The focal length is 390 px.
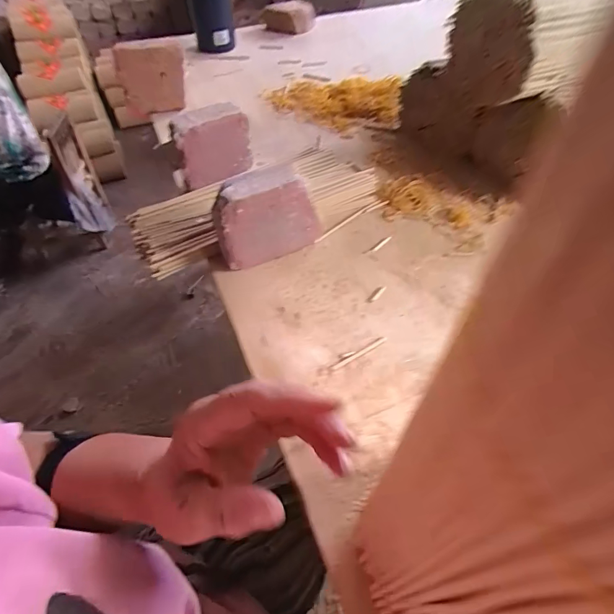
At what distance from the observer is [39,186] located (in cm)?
137.6

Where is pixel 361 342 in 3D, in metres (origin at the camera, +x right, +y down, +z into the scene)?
(0.056, 0.036, 0.397)

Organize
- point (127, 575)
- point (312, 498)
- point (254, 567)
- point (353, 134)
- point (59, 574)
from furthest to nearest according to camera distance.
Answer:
point (353, 134) > point (254, 567) > point (312, 498) > point (127, 575) > point (59, 574)

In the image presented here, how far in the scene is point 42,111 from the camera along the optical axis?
1.960 meters

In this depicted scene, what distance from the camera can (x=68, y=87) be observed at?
2.054 metres

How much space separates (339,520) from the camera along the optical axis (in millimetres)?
288

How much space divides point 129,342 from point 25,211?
59.0cm

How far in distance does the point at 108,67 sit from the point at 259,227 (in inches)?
90.22

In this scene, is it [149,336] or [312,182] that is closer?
[312,182]

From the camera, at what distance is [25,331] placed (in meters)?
1.408

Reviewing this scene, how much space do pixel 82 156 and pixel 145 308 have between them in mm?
687

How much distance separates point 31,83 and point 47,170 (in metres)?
1.266

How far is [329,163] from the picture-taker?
600mm

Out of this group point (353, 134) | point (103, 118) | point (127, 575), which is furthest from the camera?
point (103, 118)

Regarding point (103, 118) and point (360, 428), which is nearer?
point (360, 428)

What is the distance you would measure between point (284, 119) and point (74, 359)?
119.3 cm

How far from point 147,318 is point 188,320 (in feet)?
0.552

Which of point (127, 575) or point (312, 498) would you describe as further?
point (312, 498)

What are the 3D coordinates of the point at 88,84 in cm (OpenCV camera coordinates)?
(-116.7, -119.1, 208.5)

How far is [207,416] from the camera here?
206 millimetres

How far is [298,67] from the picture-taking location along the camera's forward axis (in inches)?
37.26

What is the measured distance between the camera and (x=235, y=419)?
202 mm

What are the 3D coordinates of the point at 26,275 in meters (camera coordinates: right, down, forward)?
(-1.133, -0.128, 1.571)
